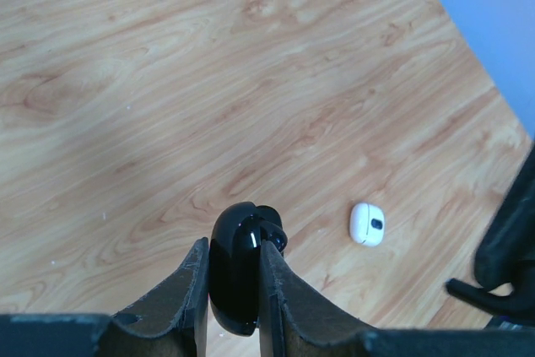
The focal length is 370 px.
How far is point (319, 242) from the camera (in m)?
0.454
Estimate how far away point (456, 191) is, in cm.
55.5
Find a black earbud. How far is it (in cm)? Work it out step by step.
Pixel: (249, 224)
Endpoints: (218, 321), (261, 206)
Size in pixels = √((261 − 218)² + (321 − 206)²) = 123 px
True size ≈ 4.9 cm
Distance from the camera = focal length × true size ÷ size in pixels = 370 × 4.9 ÷ 123 = 14.7 cm
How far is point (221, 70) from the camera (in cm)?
46.1
